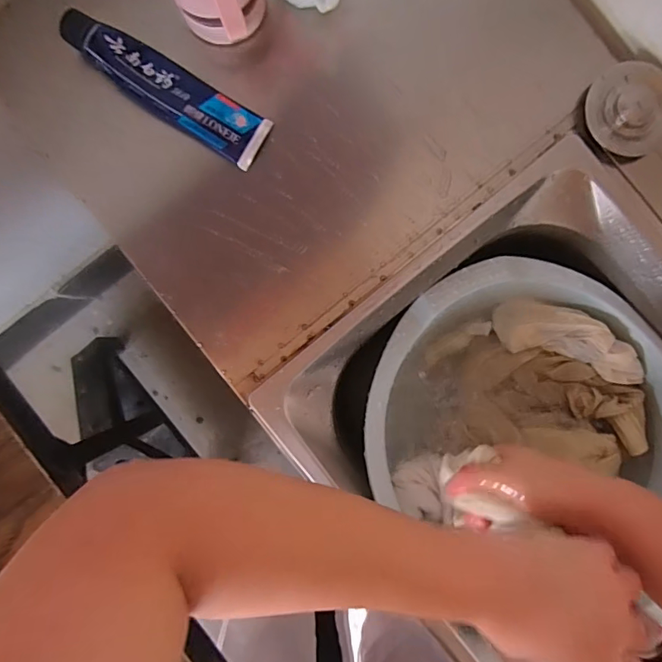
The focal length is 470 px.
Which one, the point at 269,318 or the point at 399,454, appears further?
the point at 399,454

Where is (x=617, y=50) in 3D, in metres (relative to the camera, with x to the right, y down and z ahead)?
(0.275, -0.269, 0.459)

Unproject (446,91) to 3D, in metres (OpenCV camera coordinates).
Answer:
(0.108, -0.225, 0.448)

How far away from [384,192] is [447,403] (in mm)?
243

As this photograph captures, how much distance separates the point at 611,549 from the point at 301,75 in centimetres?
46.8

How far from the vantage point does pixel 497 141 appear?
45.0 centimetres

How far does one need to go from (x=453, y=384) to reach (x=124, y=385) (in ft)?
2.76

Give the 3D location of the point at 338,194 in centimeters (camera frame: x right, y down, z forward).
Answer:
(0.7, -12.9, 44.7)

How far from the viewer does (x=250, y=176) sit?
1.474 ft

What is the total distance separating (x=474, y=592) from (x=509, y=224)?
1.090 feet

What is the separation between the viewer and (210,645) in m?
0.51

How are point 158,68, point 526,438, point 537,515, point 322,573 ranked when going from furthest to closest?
point 526,438
point 158,68
point 537,515
point 322,573

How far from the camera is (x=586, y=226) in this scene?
1.507 feet

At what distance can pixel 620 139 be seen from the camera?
0.44 m

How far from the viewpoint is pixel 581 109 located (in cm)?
44.2

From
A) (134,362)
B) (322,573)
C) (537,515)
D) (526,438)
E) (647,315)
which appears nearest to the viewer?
(322,573)

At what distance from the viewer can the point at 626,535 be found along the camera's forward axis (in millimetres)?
320

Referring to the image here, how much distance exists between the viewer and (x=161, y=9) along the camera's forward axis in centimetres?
44.6

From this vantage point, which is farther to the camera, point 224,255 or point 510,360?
point 510,360

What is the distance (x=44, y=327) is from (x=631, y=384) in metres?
1.30

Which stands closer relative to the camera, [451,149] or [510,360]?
[451,149]

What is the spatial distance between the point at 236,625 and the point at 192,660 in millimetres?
200

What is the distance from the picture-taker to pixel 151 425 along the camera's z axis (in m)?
1.11
